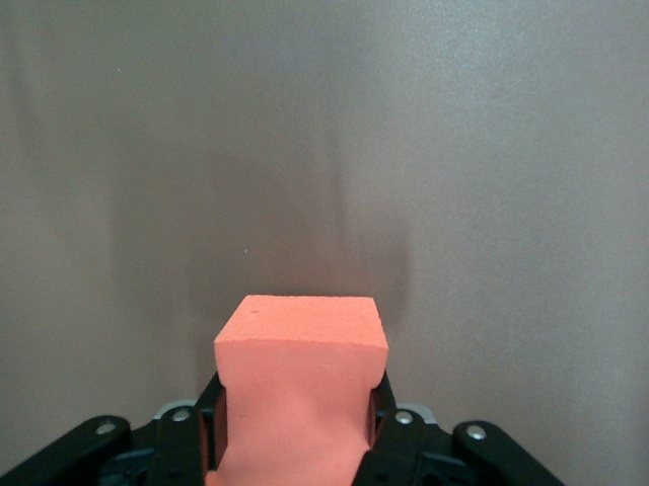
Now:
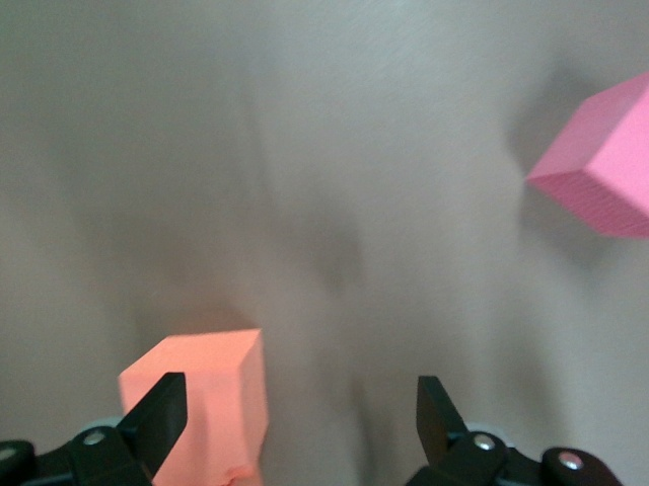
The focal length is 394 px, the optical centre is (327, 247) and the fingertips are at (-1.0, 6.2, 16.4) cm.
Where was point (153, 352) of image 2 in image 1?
[244, 313]
